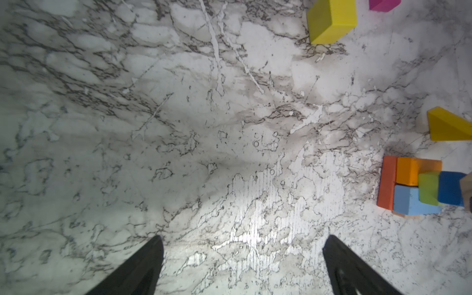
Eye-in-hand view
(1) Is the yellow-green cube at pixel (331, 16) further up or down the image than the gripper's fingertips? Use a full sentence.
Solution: The yellow-green cube at pixel (331, 16) is further up in the image.
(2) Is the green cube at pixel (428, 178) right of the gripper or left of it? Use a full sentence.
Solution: To center on the green cube at pixel (428, 178), the arm must translate right.
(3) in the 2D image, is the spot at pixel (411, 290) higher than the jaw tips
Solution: No.
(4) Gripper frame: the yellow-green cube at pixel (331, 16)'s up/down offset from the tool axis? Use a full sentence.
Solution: In the gripper's frame, the yellow-green cube at pixel (331, 16) sits relative to its pointing line, up or down, at 0.122 m up.
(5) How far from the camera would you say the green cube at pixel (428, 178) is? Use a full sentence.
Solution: The camera is separated from the green cube at pixel (428, 178) by 0.174 m.
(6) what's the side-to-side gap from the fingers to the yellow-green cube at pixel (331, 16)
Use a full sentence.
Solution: Seen from the wrist camera, the yellow-green cube at pixel (331, 16) is offset from the fingertips by 0.080 m to the right.
